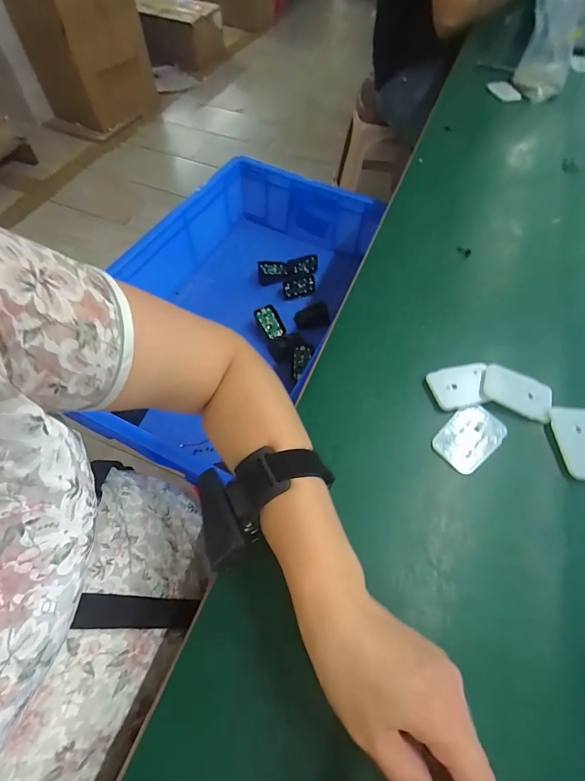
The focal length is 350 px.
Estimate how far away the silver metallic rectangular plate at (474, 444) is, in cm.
33.0
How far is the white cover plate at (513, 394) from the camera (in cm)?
35.2
